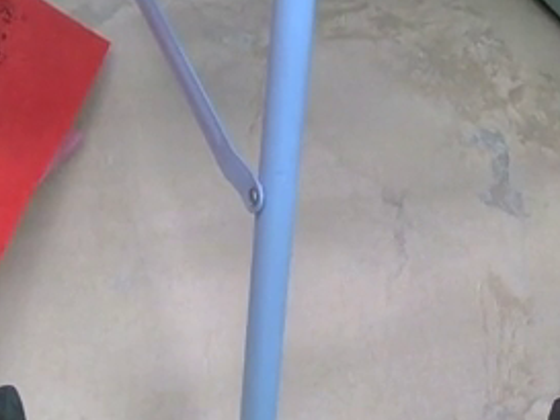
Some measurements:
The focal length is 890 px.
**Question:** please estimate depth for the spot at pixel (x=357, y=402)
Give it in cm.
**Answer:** 40.6 cm.

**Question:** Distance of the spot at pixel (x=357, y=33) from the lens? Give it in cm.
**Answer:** 50.8 cm.

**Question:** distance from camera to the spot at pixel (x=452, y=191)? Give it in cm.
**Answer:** 48.8 cm.

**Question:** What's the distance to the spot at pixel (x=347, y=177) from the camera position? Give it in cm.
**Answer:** 46.1 cm.

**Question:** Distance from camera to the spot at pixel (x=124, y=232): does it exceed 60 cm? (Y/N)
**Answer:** N.

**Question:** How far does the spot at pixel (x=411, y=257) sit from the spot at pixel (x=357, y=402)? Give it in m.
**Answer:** 0.088 m.

